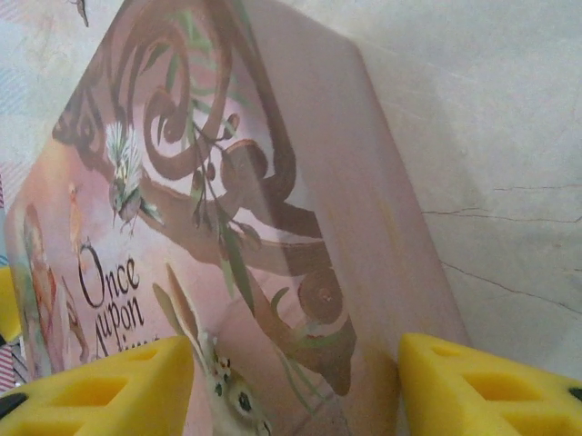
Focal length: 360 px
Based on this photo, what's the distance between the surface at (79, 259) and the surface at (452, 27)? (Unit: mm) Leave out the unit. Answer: 169
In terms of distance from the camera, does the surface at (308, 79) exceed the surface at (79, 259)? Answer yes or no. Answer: No
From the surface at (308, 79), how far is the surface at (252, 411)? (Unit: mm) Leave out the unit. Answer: 88
